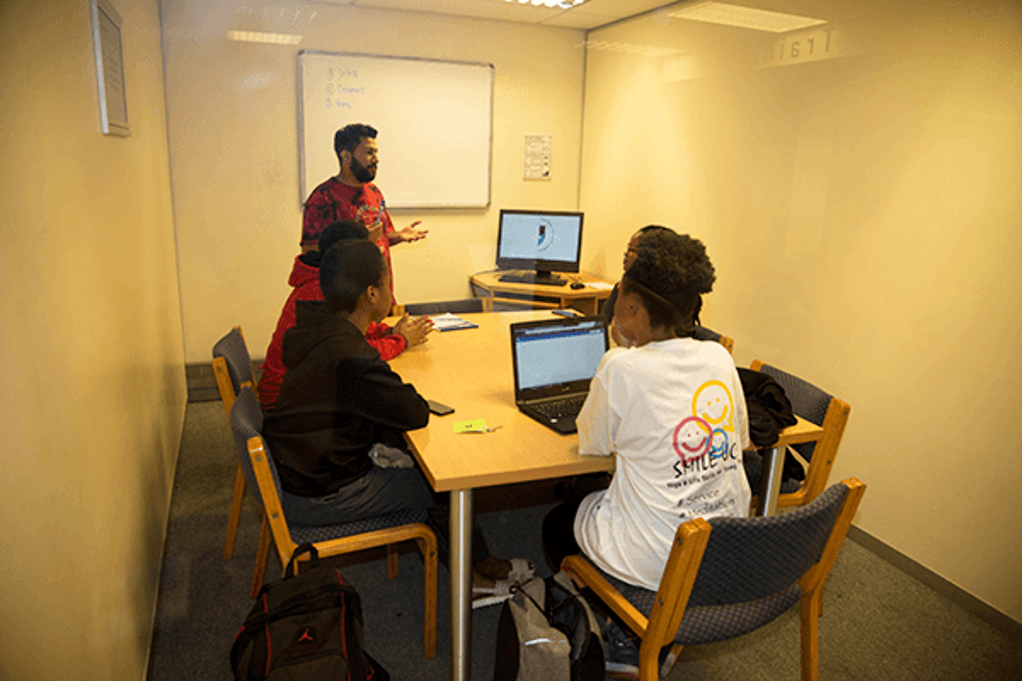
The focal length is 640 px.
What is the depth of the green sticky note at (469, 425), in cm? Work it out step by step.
Edges: (453, 426), (486, 425)
True size ≈ 10.1 cm
Size in pixels = √((486 - 453)² + (426 - 425)²) = 33 px
Distance = focal length × true size / size in pixels = 640 × 10.1 / 33 = 195.9 cm
